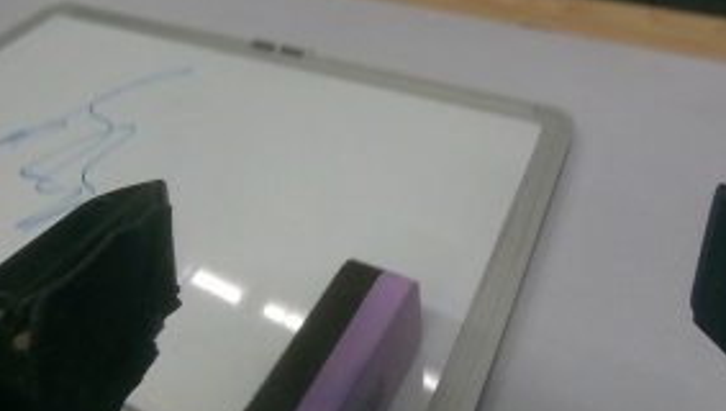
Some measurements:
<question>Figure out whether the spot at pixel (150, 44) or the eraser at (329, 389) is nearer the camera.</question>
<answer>The eraser at (329, 389).</answer>
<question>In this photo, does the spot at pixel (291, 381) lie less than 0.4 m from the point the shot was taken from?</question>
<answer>Yes.</answer>
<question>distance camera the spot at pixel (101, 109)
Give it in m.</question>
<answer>About 0.376 m.</answer>
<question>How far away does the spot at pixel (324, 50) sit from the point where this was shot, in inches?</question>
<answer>About 16.3 in.</answer>
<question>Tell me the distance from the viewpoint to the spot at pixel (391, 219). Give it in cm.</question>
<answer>About 28.9 cm.</answer>
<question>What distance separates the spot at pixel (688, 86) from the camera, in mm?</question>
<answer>About 353 mm.</answer>
